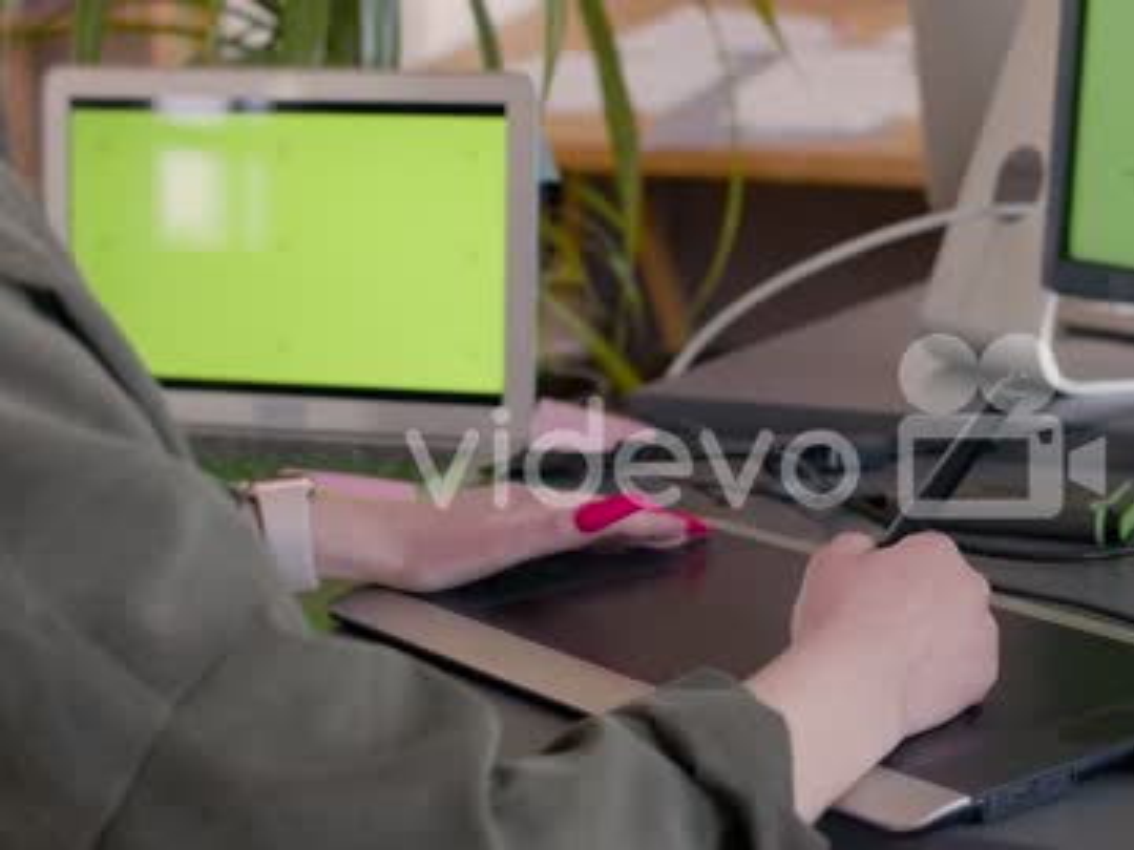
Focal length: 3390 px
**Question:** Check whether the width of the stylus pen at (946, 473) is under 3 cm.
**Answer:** Yes.

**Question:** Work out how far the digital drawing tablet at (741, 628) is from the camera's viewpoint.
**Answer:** Estimated at 148 cm.

